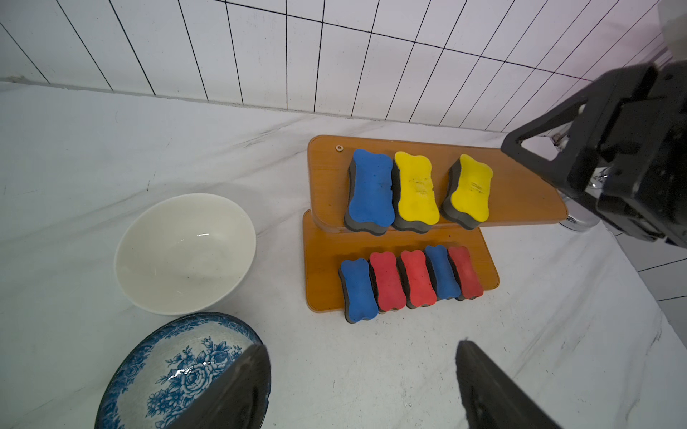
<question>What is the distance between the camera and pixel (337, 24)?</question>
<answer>36.3 centimetres.</answer>
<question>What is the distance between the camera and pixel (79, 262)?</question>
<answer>25.6 centimetres.</answer>
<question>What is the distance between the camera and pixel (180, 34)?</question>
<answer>34.1 centimetres.</answer>
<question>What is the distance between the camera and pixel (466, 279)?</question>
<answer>33.1 centimetres.</answer>
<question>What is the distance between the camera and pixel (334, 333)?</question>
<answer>28.8 centimetres.</answer>
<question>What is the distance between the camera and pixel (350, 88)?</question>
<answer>44.4 centimetres.</answer>
